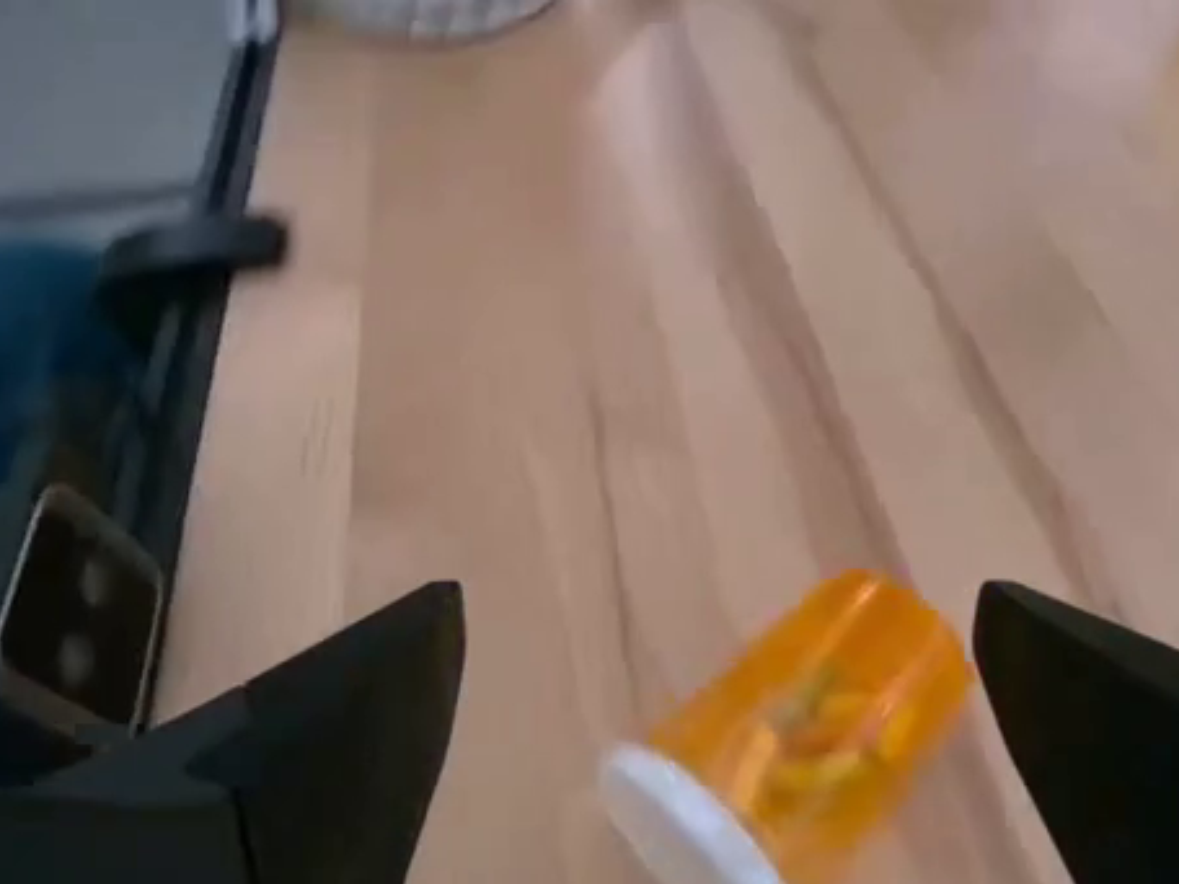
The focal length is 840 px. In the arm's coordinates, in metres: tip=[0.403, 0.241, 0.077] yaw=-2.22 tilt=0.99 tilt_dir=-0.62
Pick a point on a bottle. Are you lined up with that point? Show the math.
Bottle: at (787, 737)
Going straight down, the gripper lands at: (709, 728)
Error right in the image: about 0.013 m
Error up in the image: about -0.001 m
Image right, in the arm's axes = (cos(yaw), sin(yaw)) = (cos(-2.22), sin(-2.22)) = (-0.605, -0.797)
Image up, in the arm's axes = (-sin(yaw), cos(yaw)) = (0.797, -0.605)
Move = error right * image right + error up * image up = 0.013 * (-0.605, -0.797) + (-0.001) * (0.797, -0.605) = (-0.009, -0.010) m
Target = tip + move = (0.403, 0.241) + (-0.009, -0.010) = (0.394, 0.231) m
Distance to move = sqrt((-0.009)^2 + (-0.010)^2) = 0.013 m
Lined up (within 0.02 m)? 0.013 < 0.02, so yes
